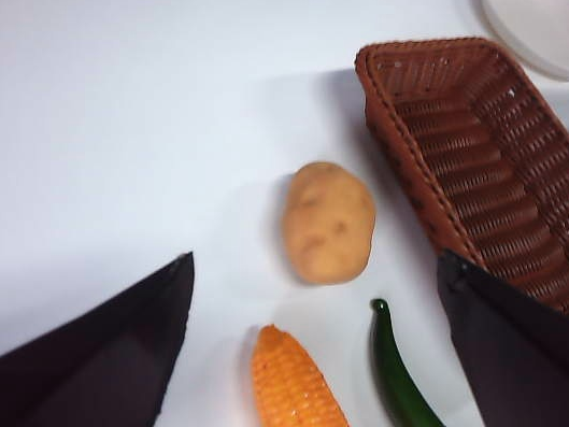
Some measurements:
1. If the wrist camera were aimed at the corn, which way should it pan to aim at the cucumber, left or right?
right
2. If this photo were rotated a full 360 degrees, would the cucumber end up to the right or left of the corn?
right
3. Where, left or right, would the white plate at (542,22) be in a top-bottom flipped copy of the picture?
right
